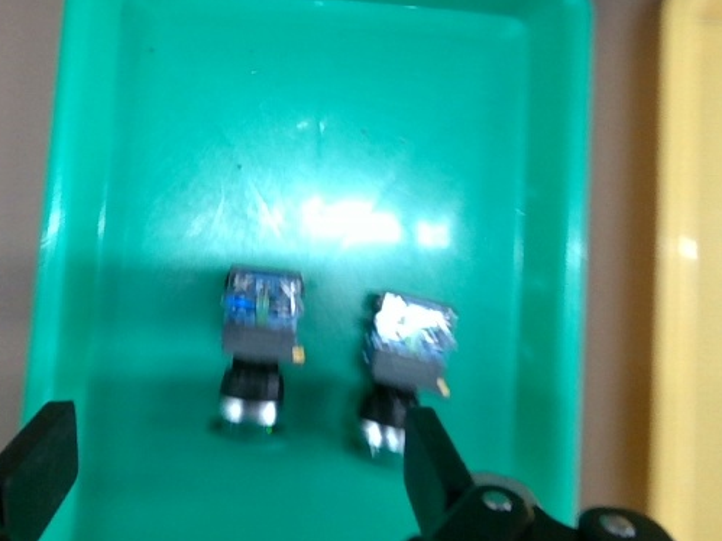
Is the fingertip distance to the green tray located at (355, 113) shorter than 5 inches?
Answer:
no
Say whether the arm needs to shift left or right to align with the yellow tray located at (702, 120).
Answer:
right
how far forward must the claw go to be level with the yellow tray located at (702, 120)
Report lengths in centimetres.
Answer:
13.4 centimetres
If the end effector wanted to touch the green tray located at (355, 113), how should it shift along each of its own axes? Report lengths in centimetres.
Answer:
right: 4.9 centimetres; up: 9.7 centimetres; forward: 13.4 centimetres
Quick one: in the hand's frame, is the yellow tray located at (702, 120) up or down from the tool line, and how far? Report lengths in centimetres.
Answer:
up: 9.4 centimetres
